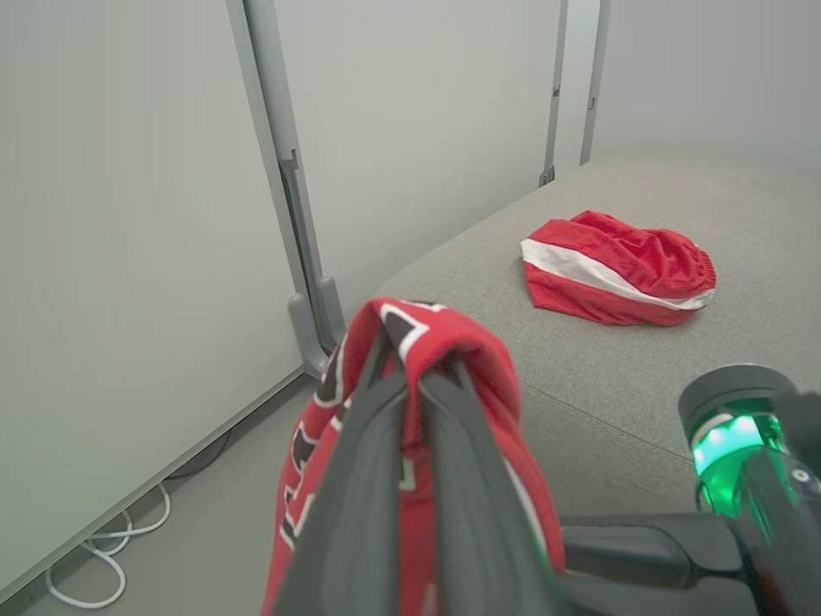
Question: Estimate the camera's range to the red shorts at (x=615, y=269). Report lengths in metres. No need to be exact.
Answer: 0.47 metres.

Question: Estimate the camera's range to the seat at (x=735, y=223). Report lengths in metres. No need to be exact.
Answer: 0.67 metres.

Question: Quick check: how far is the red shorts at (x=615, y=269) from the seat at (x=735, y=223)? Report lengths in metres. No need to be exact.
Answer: 0.37 metres.

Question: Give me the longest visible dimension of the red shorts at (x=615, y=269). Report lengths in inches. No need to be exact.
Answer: 9 inches.

